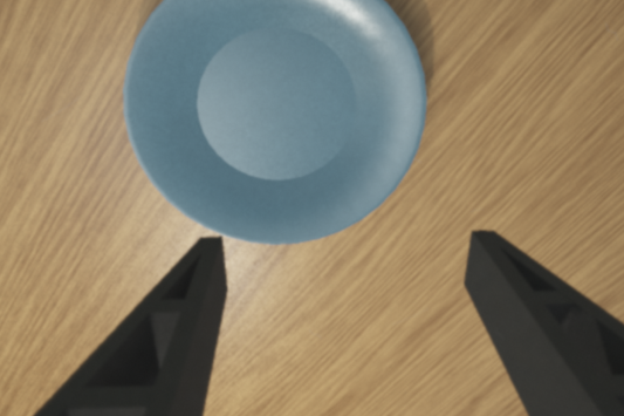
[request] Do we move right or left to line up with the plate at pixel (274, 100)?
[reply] left
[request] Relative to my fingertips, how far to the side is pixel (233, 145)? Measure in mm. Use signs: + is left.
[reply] 48
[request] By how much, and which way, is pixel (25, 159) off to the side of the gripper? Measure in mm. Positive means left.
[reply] 169
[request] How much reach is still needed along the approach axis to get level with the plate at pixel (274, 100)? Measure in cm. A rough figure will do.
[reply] 16
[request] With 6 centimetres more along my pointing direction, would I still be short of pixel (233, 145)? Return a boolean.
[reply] true
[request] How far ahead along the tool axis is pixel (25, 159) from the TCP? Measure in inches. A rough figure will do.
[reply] 6
